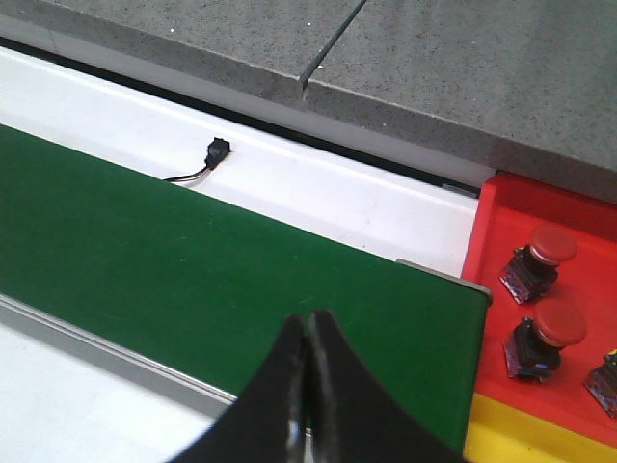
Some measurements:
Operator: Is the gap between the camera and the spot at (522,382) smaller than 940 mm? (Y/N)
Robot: Y.
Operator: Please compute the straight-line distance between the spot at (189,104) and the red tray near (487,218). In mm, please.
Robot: 386 mm.
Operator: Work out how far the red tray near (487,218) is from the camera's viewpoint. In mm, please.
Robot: 470 mm.
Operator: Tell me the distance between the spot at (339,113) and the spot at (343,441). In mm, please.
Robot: 473 mm.
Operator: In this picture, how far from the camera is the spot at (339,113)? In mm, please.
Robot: 513 mm.
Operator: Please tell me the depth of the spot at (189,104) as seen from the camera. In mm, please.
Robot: 611 mm.
